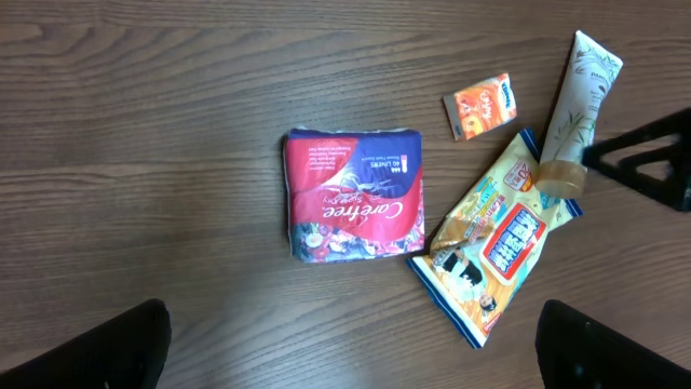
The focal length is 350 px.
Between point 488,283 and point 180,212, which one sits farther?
point 488,283

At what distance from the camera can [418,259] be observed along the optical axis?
14.40 inches

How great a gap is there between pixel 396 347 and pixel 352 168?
227 mm

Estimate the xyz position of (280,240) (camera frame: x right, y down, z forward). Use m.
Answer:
(-0.069, 0.047, 0.365)

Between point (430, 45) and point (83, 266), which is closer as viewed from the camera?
point (83, 266)

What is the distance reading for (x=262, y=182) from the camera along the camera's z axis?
356mm

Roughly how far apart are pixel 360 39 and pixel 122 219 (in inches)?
11.65

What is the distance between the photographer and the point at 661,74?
1.585 feet

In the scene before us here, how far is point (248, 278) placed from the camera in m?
0.359

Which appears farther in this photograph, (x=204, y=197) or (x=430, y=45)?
(x=430, y=45)

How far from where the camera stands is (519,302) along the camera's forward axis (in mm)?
448

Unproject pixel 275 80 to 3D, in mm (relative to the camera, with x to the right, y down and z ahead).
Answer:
(-71, -115, 353)

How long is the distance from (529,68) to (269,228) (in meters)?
0.365

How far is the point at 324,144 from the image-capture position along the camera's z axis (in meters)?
0.313

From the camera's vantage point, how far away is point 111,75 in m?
0.315

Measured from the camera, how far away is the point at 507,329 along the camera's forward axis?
0.446m

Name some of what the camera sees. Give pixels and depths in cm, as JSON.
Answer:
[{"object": "pale tube", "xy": [579, 97], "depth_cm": 40.4}]

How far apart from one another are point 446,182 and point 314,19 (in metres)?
0.227
